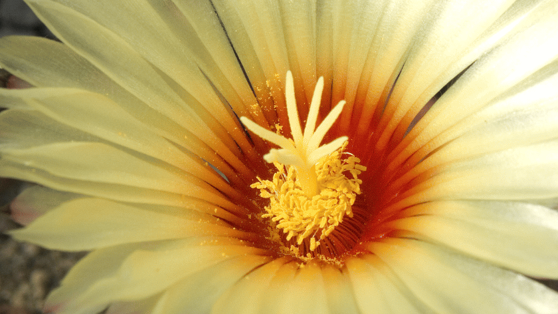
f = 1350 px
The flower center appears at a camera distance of 5.5 inches.
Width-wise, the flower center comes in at 0.5 inches.
